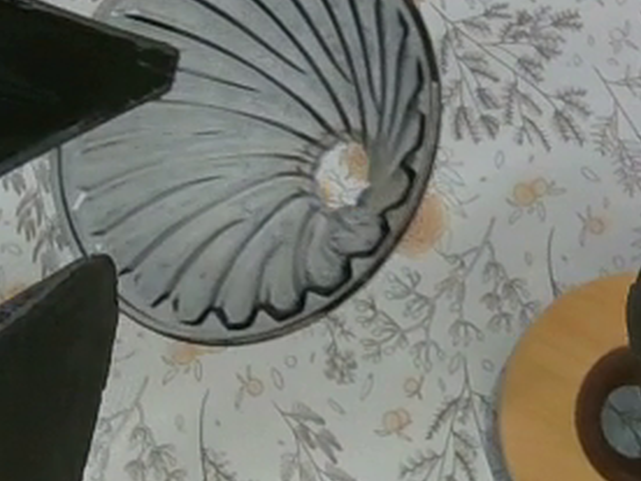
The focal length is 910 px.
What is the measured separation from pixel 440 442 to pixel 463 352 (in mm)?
48

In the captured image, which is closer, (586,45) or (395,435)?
(395,435)

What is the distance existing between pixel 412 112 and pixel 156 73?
7.2cm

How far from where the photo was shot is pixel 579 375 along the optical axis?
0.369 m

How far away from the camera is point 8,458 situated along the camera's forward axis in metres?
0.111

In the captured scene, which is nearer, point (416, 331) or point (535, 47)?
point (416, 331)

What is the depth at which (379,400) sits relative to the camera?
0.477 m

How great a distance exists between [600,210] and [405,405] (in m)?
0.150

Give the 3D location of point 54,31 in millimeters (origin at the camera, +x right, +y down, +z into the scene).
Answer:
(-68, -53, 233)

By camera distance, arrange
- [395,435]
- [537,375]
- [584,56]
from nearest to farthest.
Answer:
[537,375] < [395,435] < [584,56]

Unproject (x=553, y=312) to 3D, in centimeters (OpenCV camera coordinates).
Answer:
(9.7, 3.0, 37.5)

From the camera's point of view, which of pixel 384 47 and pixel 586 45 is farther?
pixel 586 45

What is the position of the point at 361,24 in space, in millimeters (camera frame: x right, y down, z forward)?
(11, -57, 235)

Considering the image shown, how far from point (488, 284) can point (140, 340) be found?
0.186 m

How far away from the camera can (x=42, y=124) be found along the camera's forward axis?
23.6 centimetres

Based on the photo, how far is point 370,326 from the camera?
0.485 metres

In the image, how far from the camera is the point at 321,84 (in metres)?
0.250

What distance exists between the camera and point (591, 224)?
0.490 meters

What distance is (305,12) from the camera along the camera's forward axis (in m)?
0.243

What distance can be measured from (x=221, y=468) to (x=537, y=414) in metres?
0.180

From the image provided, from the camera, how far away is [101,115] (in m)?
0.242

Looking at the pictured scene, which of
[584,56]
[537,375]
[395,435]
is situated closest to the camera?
[537,375]

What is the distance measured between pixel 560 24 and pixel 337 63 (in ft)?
1.032
